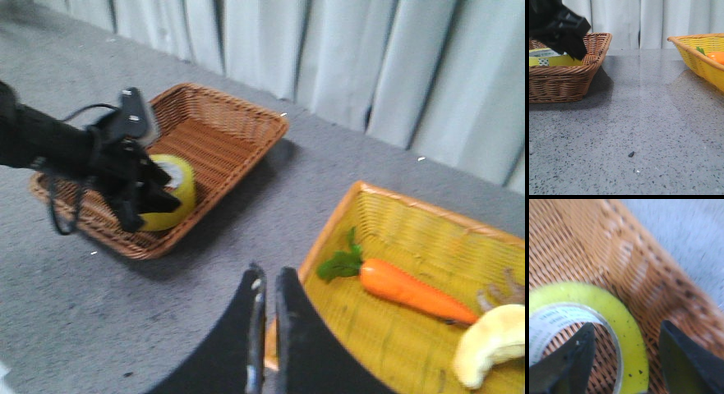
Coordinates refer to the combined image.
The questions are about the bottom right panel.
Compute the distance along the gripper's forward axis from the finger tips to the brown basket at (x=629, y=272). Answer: ~6.4 centimeters
